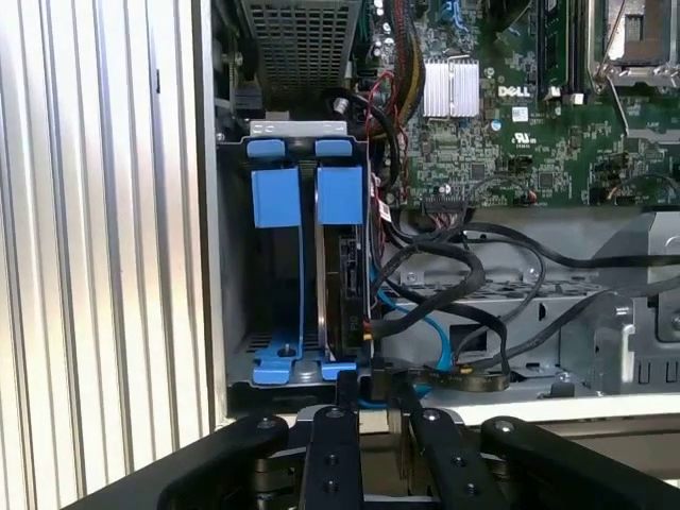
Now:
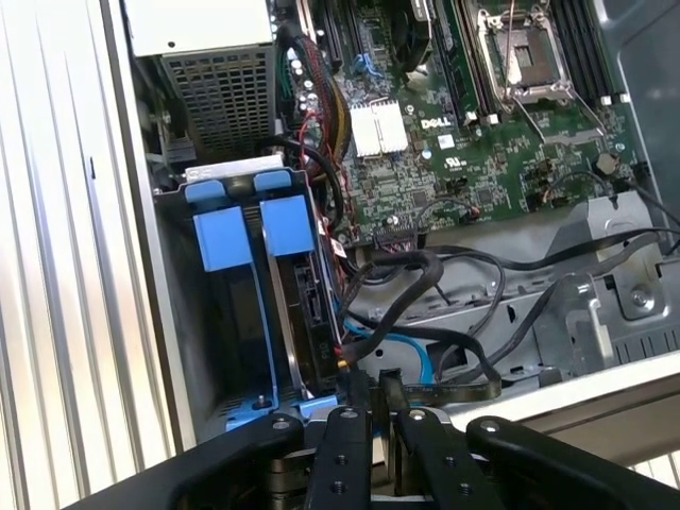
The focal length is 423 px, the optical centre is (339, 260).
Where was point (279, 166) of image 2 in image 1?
[343, 133]
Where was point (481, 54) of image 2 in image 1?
[585, 20]
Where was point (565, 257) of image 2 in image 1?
[614, 265]
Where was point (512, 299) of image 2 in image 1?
[547, 297]
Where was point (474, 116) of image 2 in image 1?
[557, 92]
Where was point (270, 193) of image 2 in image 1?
[329, 159]
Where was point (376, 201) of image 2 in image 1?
[432, 166]
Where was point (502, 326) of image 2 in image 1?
[529, 322]
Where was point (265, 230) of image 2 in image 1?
[317, 194]
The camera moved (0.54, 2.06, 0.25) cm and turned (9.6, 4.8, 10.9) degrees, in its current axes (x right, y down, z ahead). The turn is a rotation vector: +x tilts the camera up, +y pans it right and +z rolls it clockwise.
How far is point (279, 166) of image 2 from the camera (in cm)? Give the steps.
In image 1: (343, 133)
Lens distortion: small
Corrected for the turn = (343, 133) rotated by (-9.6, -4.8, -10.9) degrees = (291, 211)
Shift in y = 211 − 166 = 45 px
Pixels from centre = 211 − 260 = -49 px
Depth = (focal length × move down − pixels from centre × move ahead) ÷ shift = (423 × 2.06 − (-49) × 0.25) ÷ 45 = (871.38 − (-12.25)) ÷ 45 = 883.63 ÷ 45 = 19.6 cm
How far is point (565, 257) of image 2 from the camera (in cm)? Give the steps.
In image 1: (614, 265)
Lens distortion: small
Corrected for the turn = (614, 265) rotated by (-9.6, -4.8, -10.9) degrees = (570, 287)
Shift in y = 287 − 257 = 30 px
Pixels from centre = 287 − 260 = 27 px
Depth = (focal length × move down − pixels from centre × move ahead) ÷ shift = (423 × 2.06 − 27 × 0.25) ÷ 30 = (871.38 − 6.75) ÷ 30 = 864.63 ÷ 30 = 28.8 cm
